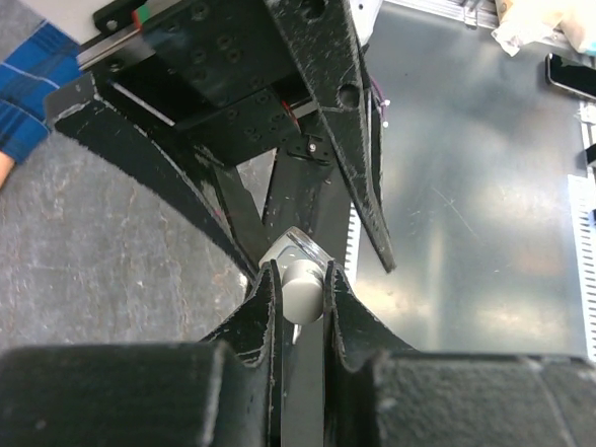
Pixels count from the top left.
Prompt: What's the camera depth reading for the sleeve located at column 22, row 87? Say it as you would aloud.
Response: forty-nine centimetres

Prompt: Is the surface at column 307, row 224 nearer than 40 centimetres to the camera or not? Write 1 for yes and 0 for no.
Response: 0

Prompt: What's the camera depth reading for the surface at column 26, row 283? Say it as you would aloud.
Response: forty-six centimetres

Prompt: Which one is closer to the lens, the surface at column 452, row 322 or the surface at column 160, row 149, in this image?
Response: the surface at column 160, row 149

